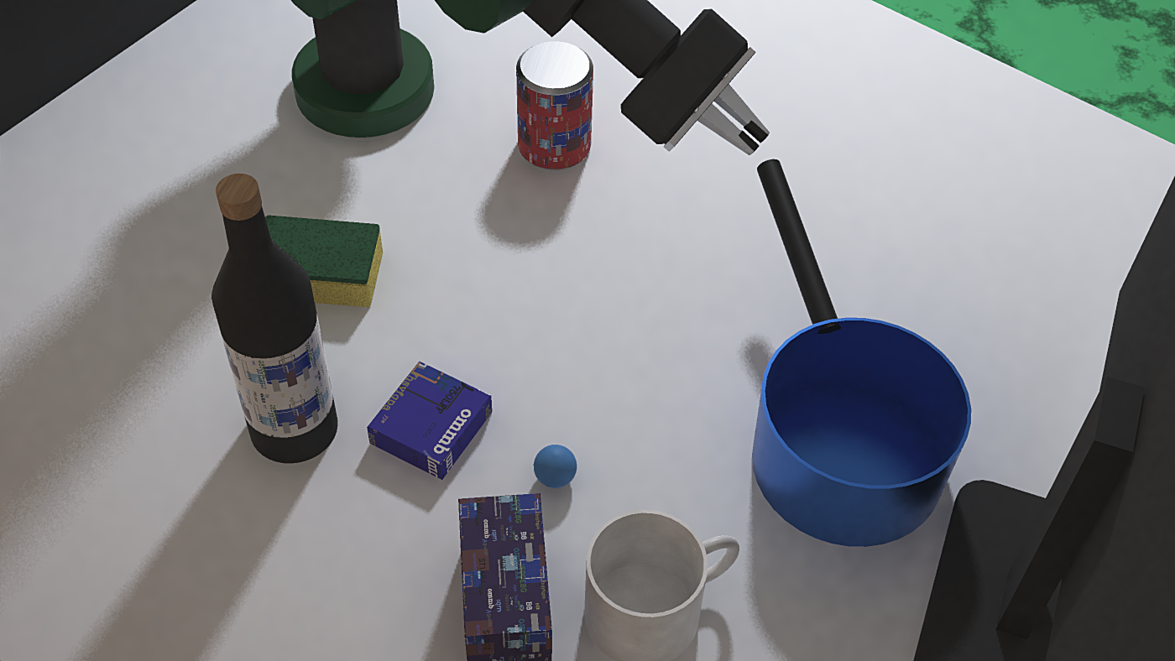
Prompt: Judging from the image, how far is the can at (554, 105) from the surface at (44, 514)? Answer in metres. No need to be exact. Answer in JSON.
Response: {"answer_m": 0.6}

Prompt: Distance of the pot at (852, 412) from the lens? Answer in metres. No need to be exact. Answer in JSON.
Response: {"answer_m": 1.3}

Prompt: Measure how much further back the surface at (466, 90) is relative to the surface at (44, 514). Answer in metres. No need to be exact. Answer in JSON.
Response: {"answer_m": 0.3}

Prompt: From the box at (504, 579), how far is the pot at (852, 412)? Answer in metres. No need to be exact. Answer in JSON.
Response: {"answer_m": 0.4}

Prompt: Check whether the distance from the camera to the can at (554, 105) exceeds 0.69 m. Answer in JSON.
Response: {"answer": true}

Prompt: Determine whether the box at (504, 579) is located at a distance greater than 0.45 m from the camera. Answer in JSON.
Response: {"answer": true}

